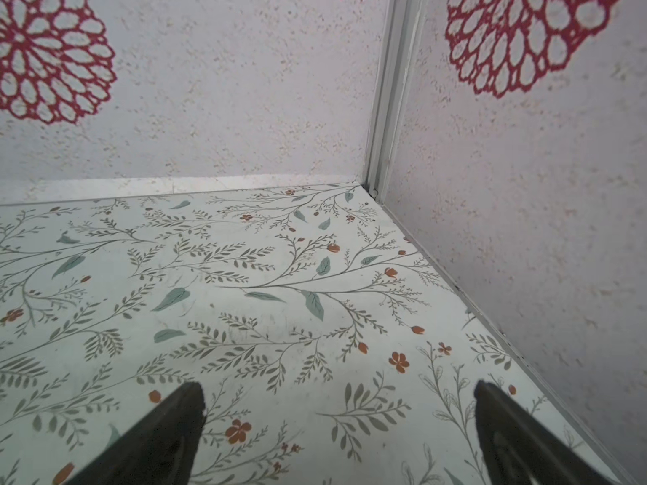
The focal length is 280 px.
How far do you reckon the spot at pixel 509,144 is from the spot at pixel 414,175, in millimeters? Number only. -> 166
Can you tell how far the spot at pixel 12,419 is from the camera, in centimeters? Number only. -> 18.9
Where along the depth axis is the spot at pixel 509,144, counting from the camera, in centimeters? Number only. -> 28.4
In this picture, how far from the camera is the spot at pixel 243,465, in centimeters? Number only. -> 17.4
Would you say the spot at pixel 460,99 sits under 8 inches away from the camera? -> No.
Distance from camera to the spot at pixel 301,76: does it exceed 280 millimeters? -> Yes.
